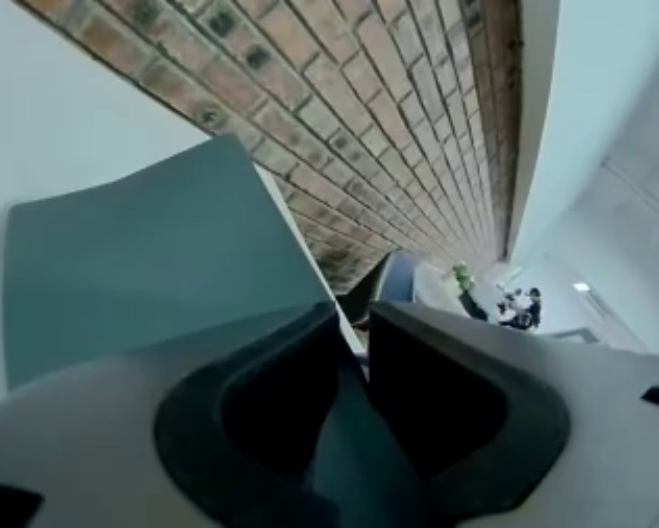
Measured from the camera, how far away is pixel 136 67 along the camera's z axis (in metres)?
0.324

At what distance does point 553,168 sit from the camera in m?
1.307

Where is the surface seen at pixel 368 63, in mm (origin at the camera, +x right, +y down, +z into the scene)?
(69, -357, 488)

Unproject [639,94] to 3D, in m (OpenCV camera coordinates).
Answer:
(2.123, -0.945, 1.372)

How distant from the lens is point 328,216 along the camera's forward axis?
878 mm

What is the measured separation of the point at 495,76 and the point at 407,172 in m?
0.383

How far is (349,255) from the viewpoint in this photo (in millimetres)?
1193

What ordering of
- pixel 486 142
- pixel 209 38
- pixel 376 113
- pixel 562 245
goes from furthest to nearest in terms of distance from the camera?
pixel 562 245 > pixel 486 142 > pixel 376 113 > pixel 209 38

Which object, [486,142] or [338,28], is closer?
[338,28]

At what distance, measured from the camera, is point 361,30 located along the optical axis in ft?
1.374

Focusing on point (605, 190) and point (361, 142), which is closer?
point (361, 142)

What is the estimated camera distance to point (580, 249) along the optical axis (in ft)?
11.288

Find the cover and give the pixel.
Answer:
(128, 264)

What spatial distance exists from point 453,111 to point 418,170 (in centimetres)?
21.7

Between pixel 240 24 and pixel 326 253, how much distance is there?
0.804 m

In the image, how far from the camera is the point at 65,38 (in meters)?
0.248

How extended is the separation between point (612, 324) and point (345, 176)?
4.988m

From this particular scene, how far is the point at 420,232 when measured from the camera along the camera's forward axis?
1.402m
